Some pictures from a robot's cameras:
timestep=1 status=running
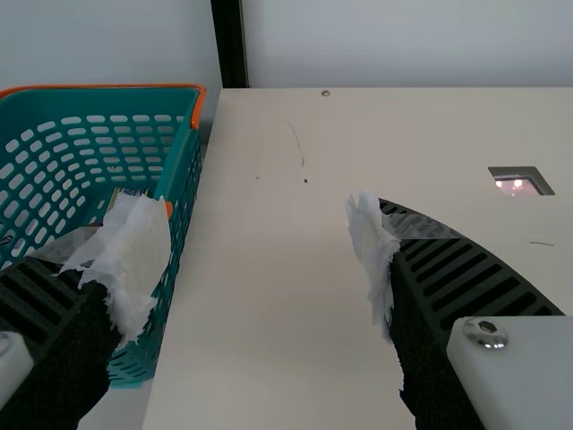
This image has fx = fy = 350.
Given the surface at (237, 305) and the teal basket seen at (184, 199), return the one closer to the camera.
surface at (237, 305)
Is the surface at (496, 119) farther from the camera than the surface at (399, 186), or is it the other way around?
surface at (496, 119)
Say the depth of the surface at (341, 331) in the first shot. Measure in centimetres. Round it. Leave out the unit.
31
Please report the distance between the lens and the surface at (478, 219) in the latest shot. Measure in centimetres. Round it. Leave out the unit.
39
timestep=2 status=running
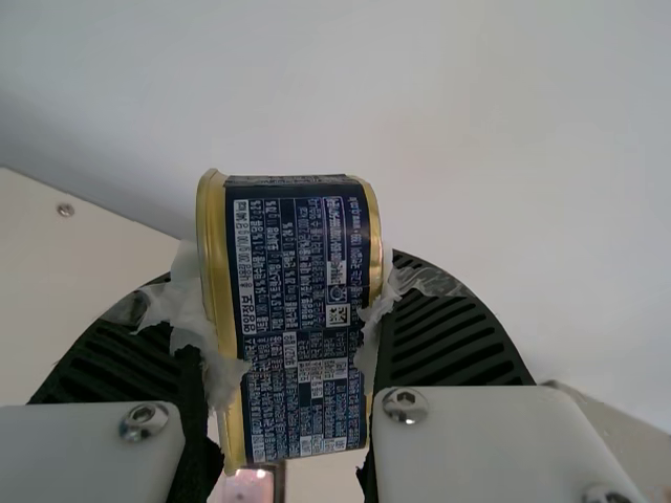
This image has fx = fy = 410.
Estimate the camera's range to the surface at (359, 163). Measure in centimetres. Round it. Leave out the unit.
46
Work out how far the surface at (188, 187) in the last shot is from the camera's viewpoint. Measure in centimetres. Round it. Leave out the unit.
49
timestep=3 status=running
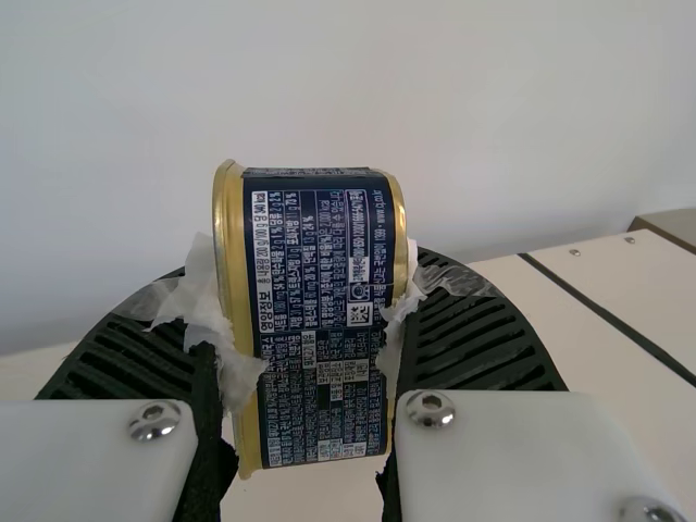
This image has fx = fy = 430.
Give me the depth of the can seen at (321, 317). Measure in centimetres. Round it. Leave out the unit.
10
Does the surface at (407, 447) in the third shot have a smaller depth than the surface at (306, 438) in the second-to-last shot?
Yes.
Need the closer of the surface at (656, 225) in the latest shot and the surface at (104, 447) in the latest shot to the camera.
surface at (104, 447) in the latest shot
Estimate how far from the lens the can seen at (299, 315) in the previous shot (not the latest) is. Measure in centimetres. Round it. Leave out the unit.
10
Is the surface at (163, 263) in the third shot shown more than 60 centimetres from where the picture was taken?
No.
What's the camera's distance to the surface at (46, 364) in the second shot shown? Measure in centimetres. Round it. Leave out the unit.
30
